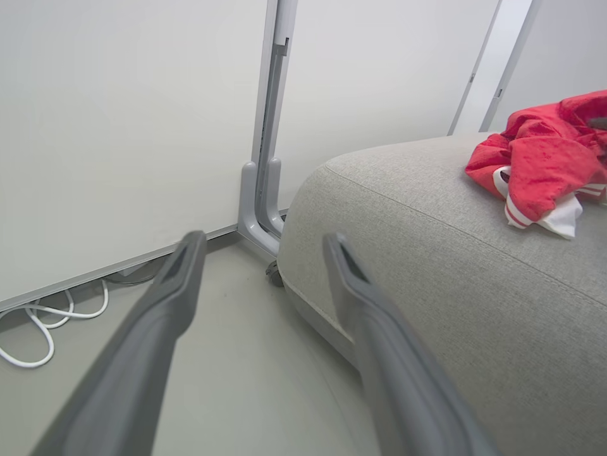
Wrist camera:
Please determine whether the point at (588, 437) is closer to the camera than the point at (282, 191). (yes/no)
yes
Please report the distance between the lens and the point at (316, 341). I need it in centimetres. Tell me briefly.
It's about 60.5 cm away.
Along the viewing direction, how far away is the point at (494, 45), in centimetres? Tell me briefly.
The point at (494, 45) sits about 122.4 cm away.
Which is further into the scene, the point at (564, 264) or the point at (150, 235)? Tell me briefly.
It would be the point at (150, 235).
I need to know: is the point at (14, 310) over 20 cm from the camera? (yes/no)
yes
